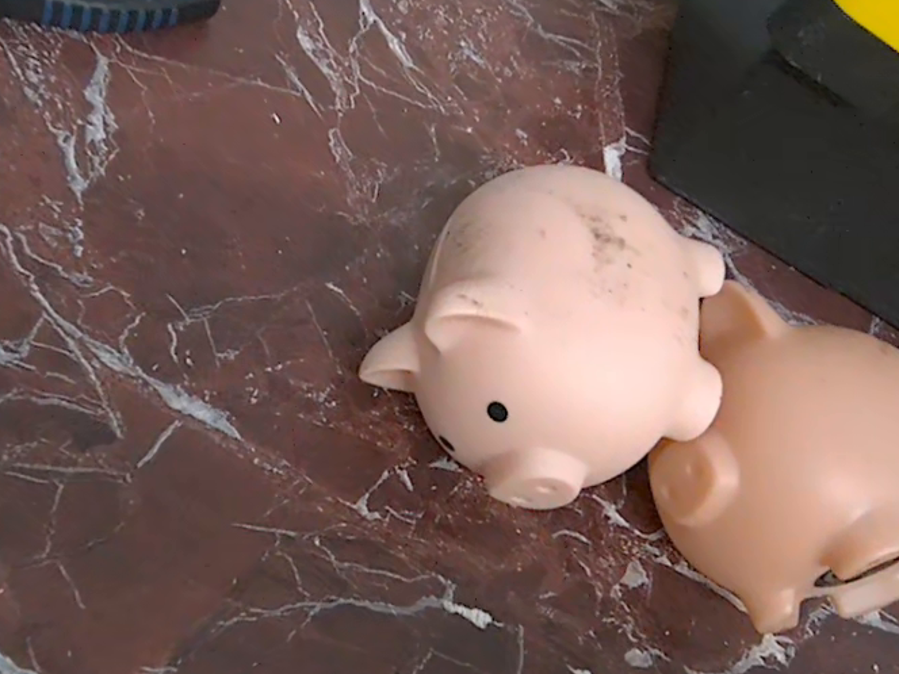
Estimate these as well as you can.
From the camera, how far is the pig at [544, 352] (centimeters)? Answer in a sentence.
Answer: The depth of the pig at [544, 352] is 29.4 centimeters.
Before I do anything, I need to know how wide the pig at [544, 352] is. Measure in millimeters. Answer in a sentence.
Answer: The estimated width of the pig at [544, 352] is 109 millimeters.
